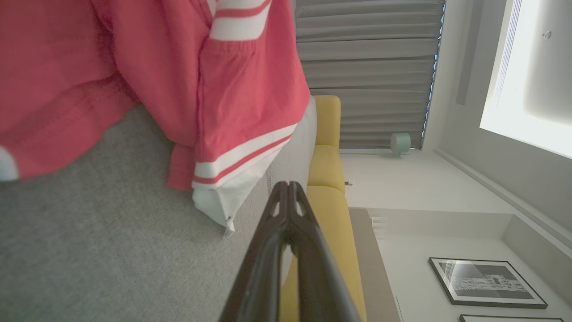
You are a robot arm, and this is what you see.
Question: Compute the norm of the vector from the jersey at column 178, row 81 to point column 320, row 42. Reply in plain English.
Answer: The distance from the jersey at column 178, row 81 to point column 320, row 42 is 146.2 inches.

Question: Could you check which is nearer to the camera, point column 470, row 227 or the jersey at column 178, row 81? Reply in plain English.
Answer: Of the jersey at column 178, row 81 and point column 470, row 227, the one nearer the lens is the jersey at column 178, row 81.

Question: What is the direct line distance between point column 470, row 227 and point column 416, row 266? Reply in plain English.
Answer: The distance of point column 470, row 227 from point column 416, row 266 is about 28.3 inches.

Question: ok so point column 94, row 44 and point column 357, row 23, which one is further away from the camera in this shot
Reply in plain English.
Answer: Between point column 94, row 44 and point column 357, row 23, the greater distance from the camera belongs to point column 357, row 23.

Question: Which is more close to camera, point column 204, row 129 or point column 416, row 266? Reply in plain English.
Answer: The nearer to the camera, of point column 204, row 129 and point column 416, row 266, is point column 204, row 129.

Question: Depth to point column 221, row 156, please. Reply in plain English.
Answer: The camera sees point column 221, row 156 at a depth of 4.9 inches.

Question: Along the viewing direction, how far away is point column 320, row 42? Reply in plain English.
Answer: The distance between the lens and point column 320, row 42 is 127.8 inches.

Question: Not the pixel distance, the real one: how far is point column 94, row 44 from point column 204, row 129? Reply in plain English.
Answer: In the real scene, point column 94, row 44 and point column 204, row 129 are separated by 2.2 inches, point to point.

